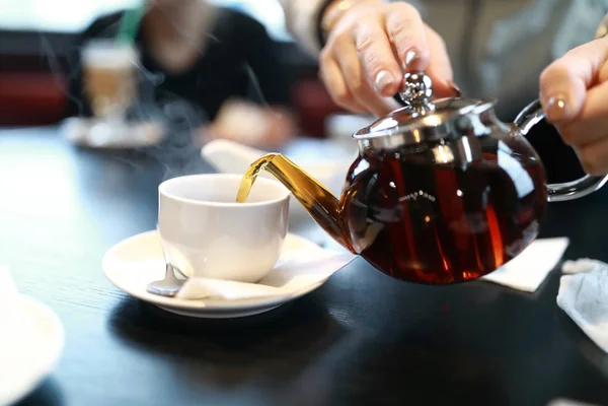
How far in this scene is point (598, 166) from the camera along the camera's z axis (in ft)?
1.67

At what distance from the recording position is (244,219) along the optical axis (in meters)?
0.51

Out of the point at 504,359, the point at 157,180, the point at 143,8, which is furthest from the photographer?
the point at 143,8

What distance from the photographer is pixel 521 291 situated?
1.89 feet

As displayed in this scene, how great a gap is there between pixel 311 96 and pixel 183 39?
0.77 metres

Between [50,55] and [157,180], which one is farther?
[50,55]

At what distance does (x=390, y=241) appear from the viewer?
18.6 inches

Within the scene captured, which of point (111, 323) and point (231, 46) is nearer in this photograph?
point (111, 323)

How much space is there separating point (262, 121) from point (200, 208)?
3.96ft

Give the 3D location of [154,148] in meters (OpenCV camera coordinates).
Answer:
(-0.32, -0.12, 1.31)

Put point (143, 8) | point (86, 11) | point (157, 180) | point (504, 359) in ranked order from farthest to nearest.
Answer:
point (86, 11) → point (143, 8) → point (157, 180) → point (504, 359)

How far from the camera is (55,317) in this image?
40cm

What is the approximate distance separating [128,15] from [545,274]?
72.9 inches

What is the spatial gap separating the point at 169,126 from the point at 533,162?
1.35 meters

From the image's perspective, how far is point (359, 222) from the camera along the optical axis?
0.49 m

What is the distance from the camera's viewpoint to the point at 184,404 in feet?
1.22

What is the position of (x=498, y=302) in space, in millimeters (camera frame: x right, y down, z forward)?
(173, 89, 549)

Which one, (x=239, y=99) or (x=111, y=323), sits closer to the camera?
(x=111, y=323)

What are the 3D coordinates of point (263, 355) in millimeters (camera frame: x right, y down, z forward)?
(-29, 109, 439)

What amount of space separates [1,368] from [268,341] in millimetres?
180

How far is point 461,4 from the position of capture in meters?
1.65

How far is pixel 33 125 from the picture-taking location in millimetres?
2604

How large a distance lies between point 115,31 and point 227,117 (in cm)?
66
